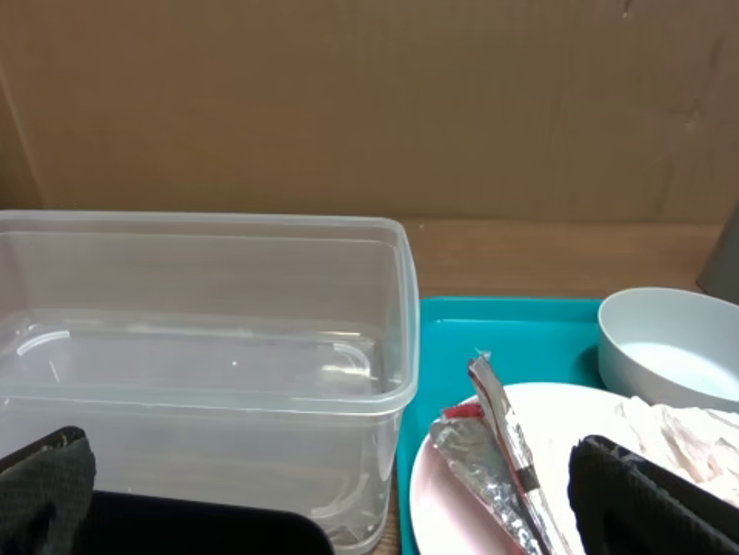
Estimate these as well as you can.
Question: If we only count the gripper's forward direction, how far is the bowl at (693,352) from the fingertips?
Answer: About 0.226 metres.

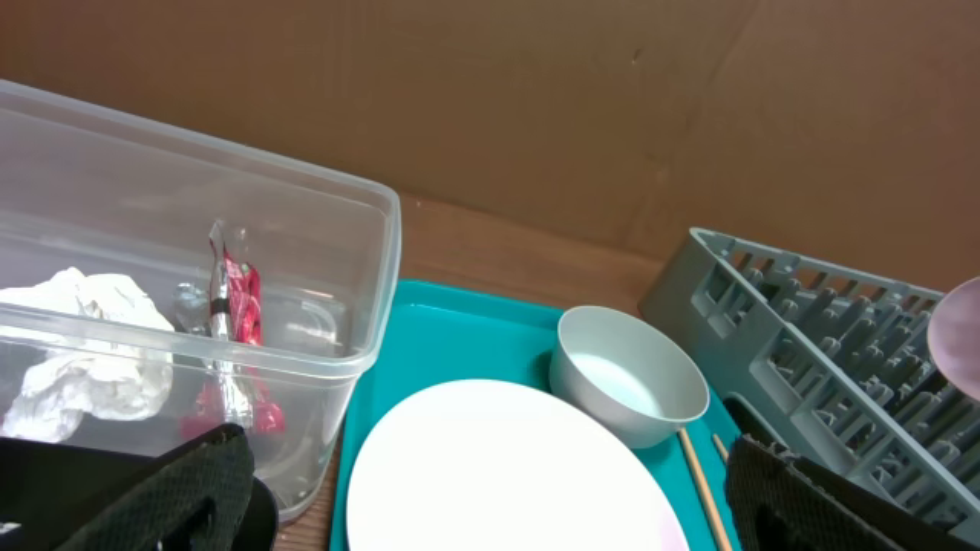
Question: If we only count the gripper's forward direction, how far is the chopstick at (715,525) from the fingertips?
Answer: About 0.142 metres.

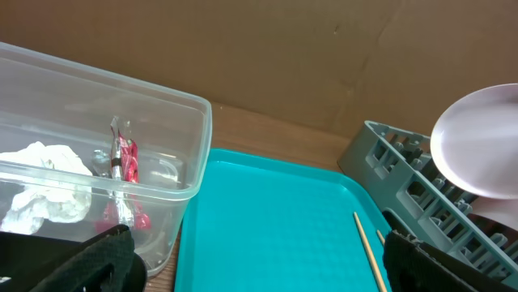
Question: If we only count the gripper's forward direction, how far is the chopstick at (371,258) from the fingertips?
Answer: About 0.171 metres.

